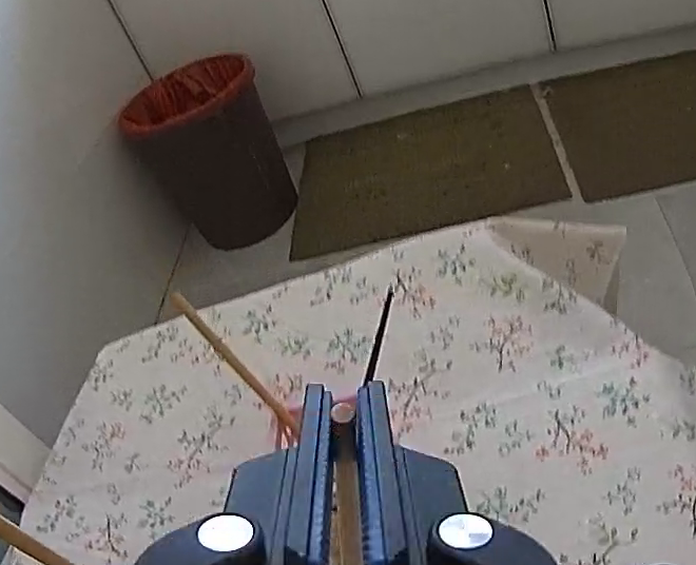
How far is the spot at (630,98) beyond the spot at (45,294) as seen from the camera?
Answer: Roughly 257 mm.
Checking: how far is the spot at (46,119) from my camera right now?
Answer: Roughly 931 mm.
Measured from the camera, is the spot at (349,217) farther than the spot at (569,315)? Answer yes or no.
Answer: Yes.
